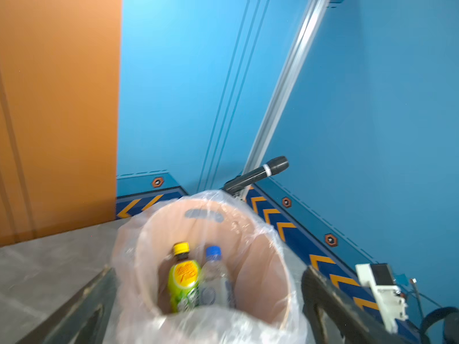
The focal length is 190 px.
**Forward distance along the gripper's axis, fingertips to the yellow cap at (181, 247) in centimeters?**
About 22.5 cm.

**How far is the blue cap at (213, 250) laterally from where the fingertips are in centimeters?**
Right 1.2 cm.

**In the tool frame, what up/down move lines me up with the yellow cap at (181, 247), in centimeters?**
Down 22.5 cm.

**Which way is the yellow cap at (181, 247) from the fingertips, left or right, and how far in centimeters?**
Left 5.5 cm.

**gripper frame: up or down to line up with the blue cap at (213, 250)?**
Down.

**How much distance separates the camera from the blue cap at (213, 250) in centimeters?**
About 39.0 cm.

